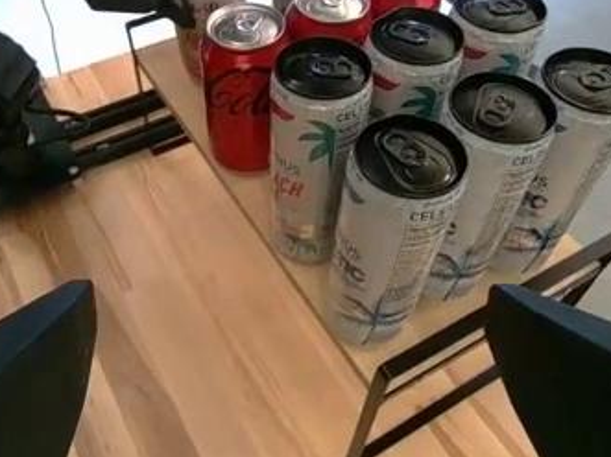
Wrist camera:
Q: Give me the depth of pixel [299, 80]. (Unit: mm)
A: around 323 mm
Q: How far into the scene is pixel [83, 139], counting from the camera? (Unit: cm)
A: around 69.3 cm
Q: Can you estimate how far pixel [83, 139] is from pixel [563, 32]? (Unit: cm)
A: around 218.3 cm
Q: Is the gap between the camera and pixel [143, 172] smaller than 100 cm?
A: yep
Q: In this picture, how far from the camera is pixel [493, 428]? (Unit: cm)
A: around 52.4 cm
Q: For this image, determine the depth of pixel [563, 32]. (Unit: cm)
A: around 235.8 cm
